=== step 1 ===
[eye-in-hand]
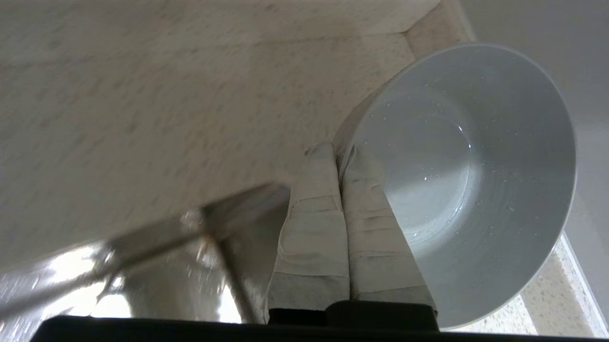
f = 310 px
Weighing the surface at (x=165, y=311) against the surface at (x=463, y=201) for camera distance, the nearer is the surface at (x=463, y=201).
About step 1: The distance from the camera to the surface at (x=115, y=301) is 31.3 centimetres.
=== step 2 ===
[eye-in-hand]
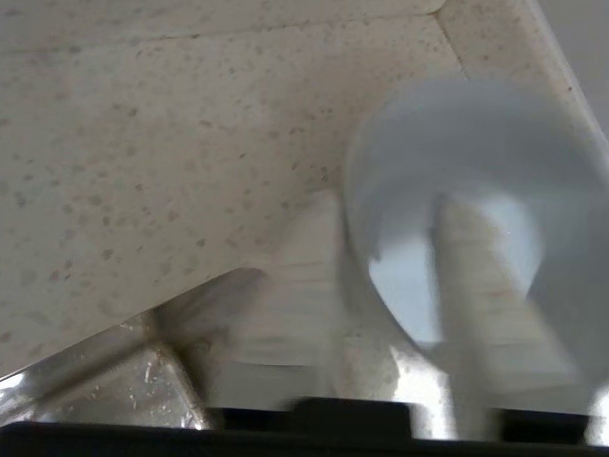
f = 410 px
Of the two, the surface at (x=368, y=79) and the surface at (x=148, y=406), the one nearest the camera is the surface at (x=368, y=79).
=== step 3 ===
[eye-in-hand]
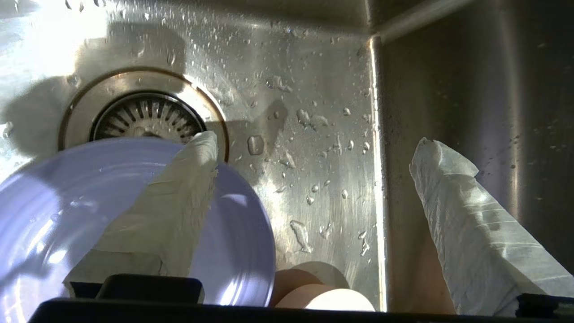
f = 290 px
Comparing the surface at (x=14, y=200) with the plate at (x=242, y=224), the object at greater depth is the plate at (x=242, y=224).
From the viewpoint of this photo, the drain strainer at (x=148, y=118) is 23.0 centimetres away.
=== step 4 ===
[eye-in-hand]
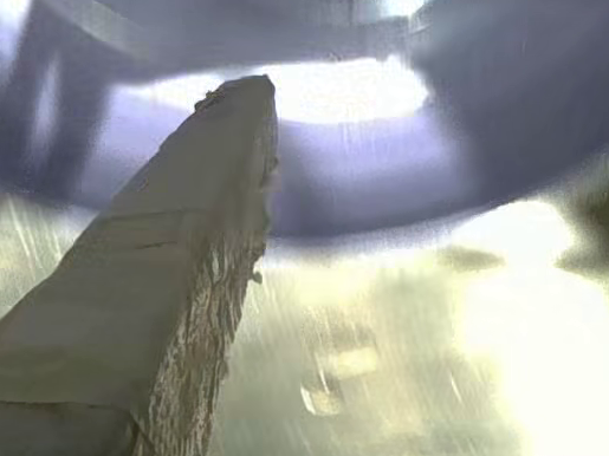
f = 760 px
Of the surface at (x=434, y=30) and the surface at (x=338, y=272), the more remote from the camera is the surface at (x=338, y=272).
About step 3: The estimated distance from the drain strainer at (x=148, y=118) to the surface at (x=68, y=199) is 8.1 centimetres.
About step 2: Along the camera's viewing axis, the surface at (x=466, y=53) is 22.3 centimetres out.
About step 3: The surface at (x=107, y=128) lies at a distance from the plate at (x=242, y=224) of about 13.3 centimetres.
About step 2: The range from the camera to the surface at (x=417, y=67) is 20.6 centimetres.
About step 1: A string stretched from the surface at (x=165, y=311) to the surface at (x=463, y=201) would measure 31.5 centimetres.
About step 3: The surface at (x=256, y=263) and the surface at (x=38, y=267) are 15.9 centimetres apart.
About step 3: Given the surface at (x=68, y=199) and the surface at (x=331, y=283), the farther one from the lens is the surface at (x=331, y=283).
